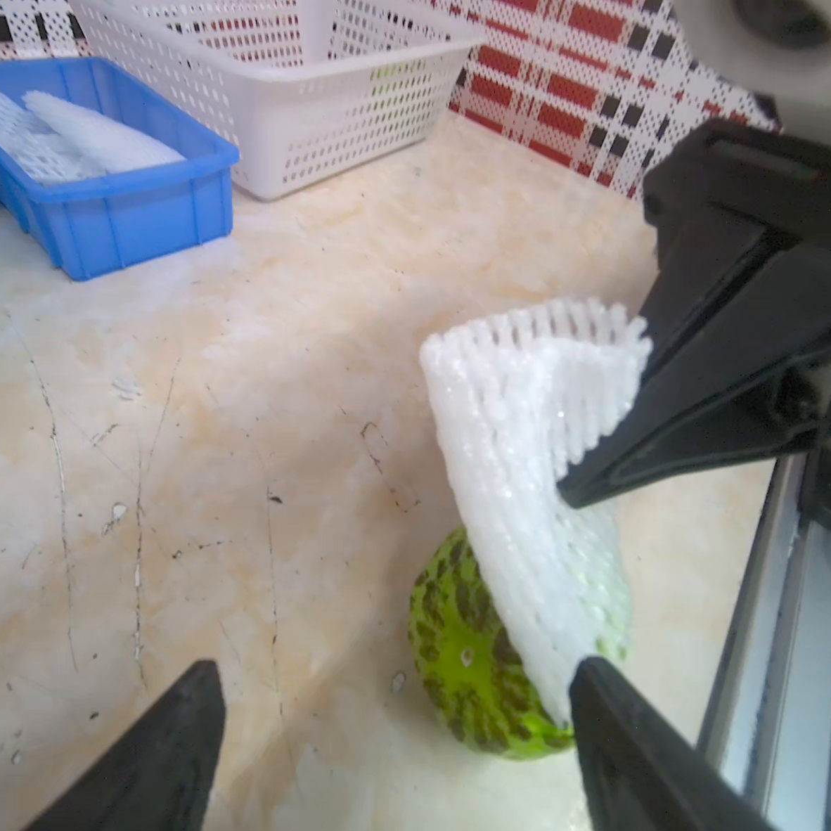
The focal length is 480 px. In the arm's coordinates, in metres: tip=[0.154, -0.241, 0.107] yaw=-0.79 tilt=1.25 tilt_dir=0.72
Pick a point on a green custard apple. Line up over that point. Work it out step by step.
Green custard apple: pixel (484, 695)
Spot straight below the gripper: (349, 782)
Error right in the image: about 0.037 m
Error up in the image: about 0.014 m
Image right, in the arm's axes = (cos(yaw), sin(yaw)) = (cos(-0.79), sin(-0.79)) = (0.704, -0.710)
Image up, in the arm's axes = (-sin(yaw), cos(yaw)) = (0.710, 0.704)
Move = error right * image right + error up * image up = 0.037 * (0.704, -0.710) + 0.014 * (0.710, 0.704) = (0.036, -0.016) m
Goal = tip + move = (0.154, -0.241) + (0.036, -0.016) = (0.190, -0.257) m
Length of the move = sqrt(0.036^2 + (-0.016)^2) = 0.039 m
Already lined up (within 0.02 m)? 0.039 >= 0.02, so no
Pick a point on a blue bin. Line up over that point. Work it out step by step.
Blue bin: pixel (105, 223)
Spot straight below the gripper: (349, 782)
Error right in the image: about -0.172 m
Error up in the image: about 0.257 m
Image right, in the arm's axes = (cos(yaw), sin(yaw)) = (cos(-0.79), sin(-0.79)) = (0.704, -0.710)
Image up, in the arm's axes = (-sin(yaw), cos(yaw)) = (0.710, 0.704)
Move = error right * image right + error up * image up = -0.172 * (0.704, -0.710) + 0.257 * (0.710, 0.704) = (0.061, 0.303) m
Goal = tip + move = (0.154, -0.241) + (0.061, 0.303) = (0.215, 0.062) m
Length of the move = sqrt(0.061^2 + 0.303^2) = 0.309 m
Already lined up (within 0.02 m)? 0.309 >= 0.02, so no
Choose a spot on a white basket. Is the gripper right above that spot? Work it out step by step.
White basket: pixel (320, 83)
Spot straight below the gripper: (349, 782)
Error right in the image: about -0.057 m
Error up in the image: about 0.389 m
Image right, in the arm's axes = (cos(yaw), sin(yaw)) = (cos(-0.79), sin(-0.79)) = (0.704, -0.710)
Image up, in the arm's axes = (-sin(yaw), cos(yaw)) = (0.710, 0.704)
Move = error right * image right + error up * image up = -0.057 * (0.704, -0.710) + 0.389 * (0.710, 0.704) = (0.236, 0.314) m
Goal = tip + move = (0.154, -0.241) + (0.236, 0.314) = (0.390, 0.073) m
Length of the move = sqrt(0.236^2 + 0.314^2) = 0.393 m
Lined up (within 0.02 m)? 0.393 >= 0.02, so no
